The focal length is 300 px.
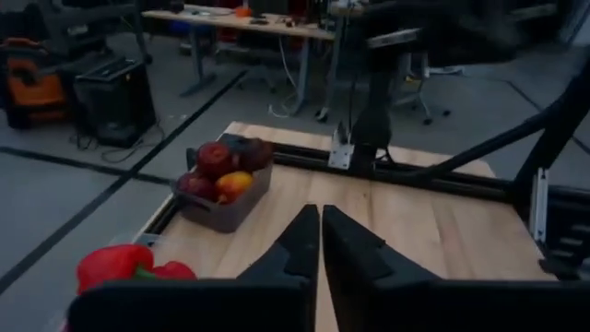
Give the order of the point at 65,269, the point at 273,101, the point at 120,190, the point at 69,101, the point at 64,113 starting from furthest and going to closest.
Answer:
1. the point at 273,101
2. the point at 64,113
3. the point at 69,101
4. the point at 120,190
5. the point at 65,269

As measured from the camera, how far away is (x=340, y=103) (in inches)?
123.22

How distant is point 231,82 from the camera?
11.339 feet

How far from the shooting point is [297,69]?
3399 mm

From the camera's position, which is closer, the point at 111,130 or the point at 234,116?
the point at 111,130

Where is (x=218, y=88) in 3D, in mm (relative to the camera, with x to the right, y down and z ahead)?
(-861, -878, 3280)

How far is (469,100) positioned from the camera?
343.8cm

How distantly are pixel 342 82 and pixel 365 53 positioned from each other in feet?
10.783

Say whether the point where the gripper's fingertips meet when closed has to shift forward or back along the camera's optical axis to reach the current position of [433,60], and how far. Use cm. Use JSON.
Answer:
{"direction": "forward", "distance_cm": 16.8}

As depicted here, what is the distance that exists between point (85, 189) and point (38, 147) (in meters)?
0.725

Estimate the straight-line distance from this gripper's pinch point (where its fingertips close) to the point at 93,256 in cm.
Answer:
37.0

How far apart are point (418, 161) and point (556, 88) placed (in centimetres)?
448.3

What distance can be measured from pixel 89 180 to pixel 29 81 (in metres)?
1.017

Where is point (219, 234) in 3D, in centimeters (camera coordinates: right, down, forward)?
(-14.5, 12.3, 55.8)

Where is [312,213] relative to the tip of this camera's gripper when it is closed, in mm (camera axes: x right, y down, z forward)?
(-5, -4, -12)

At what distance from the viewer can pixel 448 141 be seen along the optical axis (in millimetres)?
2592

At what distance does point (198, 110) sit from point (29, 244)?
168.6 cm

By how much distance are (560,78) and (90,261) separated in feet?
18.689

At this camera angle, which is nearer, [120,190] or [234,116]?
[120,190]

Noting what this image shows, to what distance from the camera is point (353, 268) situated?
0.068 metres

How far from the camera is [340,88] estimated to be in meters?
3.348

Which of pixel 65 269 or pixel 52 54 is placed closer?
pixel 65 269

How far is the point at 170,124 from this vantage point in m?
2.575

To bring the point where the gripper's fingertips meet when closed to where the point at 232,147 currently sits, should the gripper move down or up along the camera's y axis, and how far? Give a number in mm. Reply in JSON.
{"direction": "up", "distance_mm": 64}

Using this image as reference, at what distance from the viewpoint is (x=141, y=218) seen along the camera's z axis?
5.538 feet

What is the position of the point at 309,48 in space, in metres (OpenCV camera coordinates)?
(0.115, -1.149, 2.842)

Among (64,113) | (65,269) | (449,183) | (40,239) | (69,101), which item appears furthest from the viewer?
(64,113)
